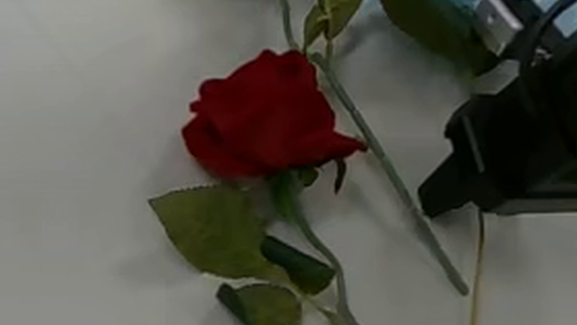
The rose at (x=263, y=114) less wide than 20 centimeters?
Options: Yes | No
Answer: Yes
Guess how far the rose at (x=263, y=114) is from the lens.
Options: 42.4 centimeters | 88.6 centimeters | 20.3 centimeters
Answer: 42.4 centimeters
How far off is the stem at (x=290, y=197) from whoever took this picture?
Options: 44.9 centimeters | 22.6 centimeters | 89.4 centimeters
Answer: 44.9 centimeters
